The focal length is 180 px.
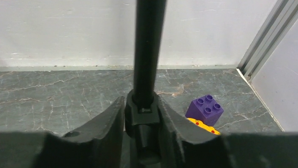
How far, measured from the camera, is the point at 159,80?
1.072 feet

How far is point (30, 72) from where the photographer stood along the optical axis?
0.31 meters

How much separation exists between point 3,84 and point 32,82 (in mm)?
43

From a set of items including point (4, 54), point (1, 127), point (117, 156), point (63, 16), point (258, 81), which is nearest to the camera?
point (117, 156)

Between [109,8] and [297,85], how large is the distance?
31.8cm

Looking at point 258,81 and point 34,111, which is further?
point 258,81

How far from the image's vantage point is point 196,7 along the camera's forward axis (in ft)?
0.97

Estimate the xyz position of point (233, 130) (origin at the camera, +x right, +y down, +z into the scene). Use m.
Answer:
(0.125, 0.068, 0.274)

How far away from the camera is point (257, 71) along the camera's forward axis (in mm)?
372

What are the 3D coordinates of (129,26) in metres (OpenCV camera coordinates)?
(-0.034, -0.098, 0.306)

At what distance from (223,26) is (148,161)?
1.000 feet

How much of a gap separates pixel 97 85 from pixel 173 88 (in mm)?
131

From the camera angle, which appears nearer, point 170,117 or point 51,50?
point 170,117

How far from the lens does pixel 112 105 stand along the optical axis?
0.398ft

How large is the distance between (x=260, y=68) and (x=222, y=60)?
0.235 ft

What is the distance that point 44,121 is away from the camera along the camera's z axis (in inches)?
9.76

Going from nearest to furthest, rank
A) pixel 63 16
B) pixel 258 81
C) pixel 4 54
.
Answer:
pixel 63 16
pixel 4 54
pixel 258 81

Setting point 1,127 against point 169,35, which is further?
point 169,35

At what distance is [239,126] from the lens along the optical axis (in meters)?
0.28

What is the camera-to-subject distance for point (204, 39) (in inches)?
13.54

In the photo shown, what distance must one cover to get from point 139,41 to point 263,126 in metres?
0.29

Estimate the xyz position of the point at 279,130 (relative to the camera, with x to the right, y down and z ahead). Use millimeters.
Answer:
(198, 71, 283)

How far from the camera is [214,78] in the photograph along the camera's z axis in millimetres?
348
